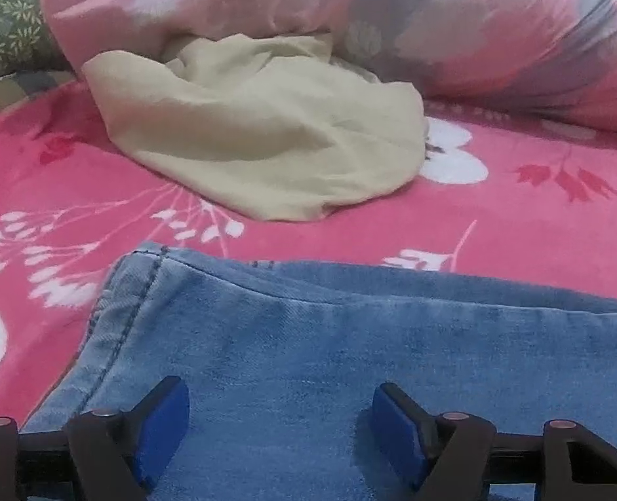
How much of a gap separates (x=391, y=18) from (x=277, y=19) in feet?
0.413

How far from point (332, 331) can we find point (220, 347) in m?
0.035

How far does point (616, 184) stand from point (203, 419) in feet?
1.716

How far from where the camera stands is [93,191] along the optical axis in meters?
0.334

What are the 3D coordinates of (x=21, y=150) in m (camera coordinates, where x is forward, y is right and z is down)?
(0.387, -0.258, -0.095)

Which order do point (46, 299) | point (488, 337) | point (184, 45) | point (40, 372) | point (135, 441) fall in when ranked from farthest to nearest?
1. point (184, 45)
2. point (46, 299)
3. point (40, 372)
4. point (488, 337)
5. point (135, 441)

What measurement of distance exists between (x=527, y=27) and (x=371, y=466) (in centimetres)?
55.0

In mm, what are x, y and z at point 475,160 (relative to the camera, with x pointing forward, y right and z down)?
(470, 168, -91)

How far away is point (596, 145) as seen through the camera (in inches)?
22.89

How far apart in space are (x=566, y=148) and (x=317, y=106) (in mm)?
354

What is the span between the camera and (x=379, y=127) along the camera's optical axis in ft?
1.281

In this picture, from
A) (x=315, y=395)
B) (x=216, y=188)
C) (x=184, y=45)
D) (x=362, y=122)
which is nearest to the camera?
(x=315, y=395)

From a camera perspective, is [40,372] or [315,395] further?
[40,372]

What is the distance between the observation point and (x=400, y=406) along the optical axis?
4.18 inches

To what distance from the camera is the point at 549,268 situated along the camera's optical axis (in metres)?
0.306

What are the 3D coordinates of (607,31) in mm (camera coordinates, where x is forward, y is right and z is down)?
(485, 373, -277)

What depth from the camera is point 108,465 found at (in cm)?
7.5

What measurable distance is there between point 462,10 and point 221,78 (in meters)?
0.290

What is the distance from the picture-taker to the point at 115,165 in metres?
0.376

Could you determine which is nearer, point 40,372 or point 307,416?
point 307,416

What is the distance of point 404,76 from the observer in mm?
565

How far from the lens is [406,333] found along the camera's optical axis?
0.510ft

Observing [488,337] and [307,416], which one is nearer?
[307,416]
